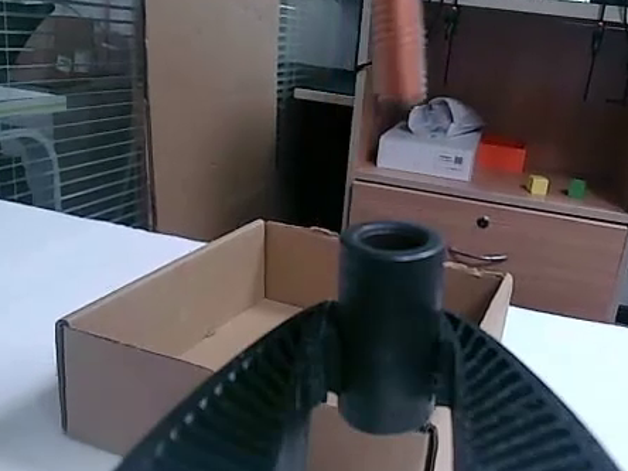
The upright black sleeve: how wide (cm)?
2.0 centimeters.
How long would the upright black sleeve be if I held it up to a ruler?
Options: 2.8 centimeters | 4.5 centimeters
4.5 centimeters
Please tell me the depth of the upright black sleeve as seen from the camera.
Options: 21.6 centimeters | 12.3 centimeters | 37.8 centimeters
12.3 centimeters
